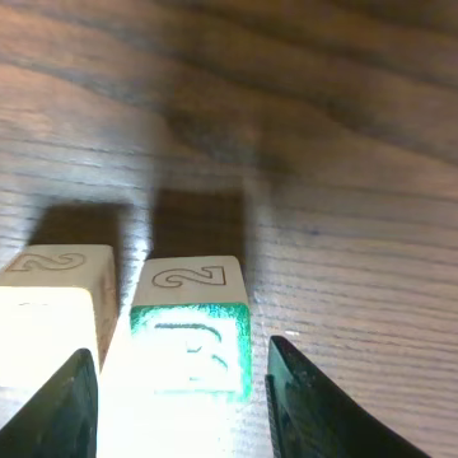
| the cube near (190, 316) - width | 3 cm |
